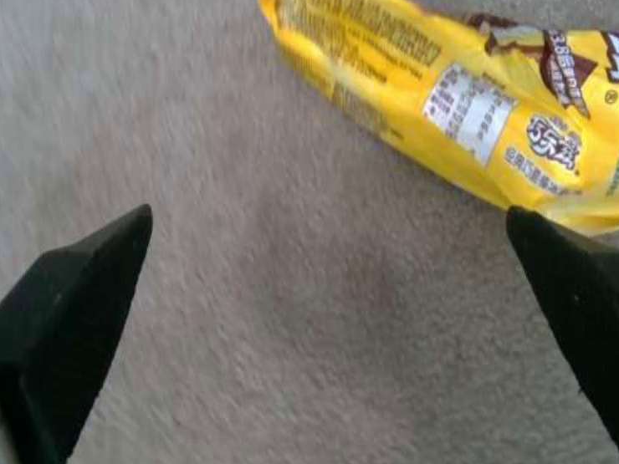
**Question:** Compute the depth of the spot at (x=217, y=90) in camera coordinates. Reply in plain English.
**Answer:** From the viewpoint of this photo, the spot at (x=217, y=90) is 0.202 m away.

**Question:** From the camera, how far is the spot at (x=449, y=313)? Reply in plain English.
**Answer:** Relative to the camera, the spot at (x=449, y=313) sits at a depth of 0.174 m.

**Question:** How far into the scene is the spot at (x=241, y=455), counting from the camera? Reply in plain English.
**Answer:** Relative to the camera, the spot at (x=241, y=455) sits at a depth of 0.169 m.

